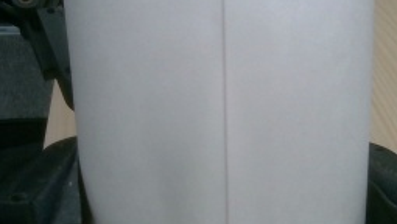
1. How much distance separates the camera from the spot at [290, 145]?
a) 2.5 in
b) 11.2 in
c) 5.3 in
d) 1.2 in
a
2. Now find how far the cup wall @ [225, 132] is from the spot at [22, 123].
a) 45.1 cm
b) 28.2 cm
a
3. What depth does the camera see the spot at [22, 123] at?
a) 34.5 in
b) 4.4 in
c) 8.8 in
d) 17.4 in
d
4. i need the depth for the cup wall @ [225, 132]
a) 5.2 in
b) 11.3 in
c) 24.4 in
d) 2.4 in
d
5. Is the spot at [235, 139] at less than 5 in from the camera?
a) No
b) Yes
b
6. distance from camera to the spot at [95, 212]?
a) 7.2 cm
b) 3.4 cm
a
